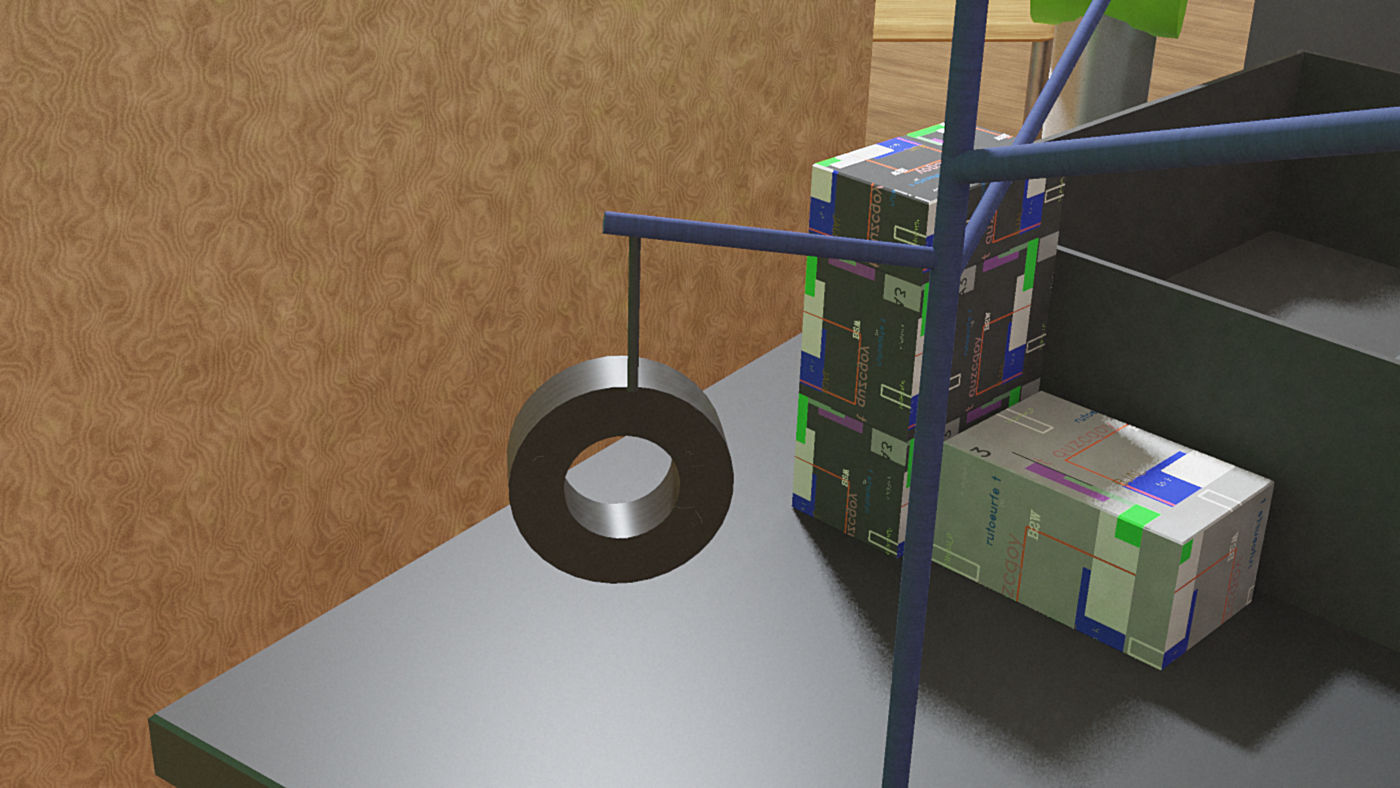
The box located at column 1101, row 525 is at a depth of 706mm.
Comparing how far the surface at column 1002, row 52 and the surface at column 378, row 534 are from the camera, the farther is the surface at column 1002, row 52.
From the surface at column 378, row 534 to the surface at column 1002, row 52 it is 2959mm.
The depth at the surface at column 823, row 243 is 463mm.
For the surface at column 1083, row 494 versus the surface at column 1072, row 229, the deeper object is the surface at column 1072, row 229.
Looking through the camera, the surface at column 163, row 556 is about 974mm away.
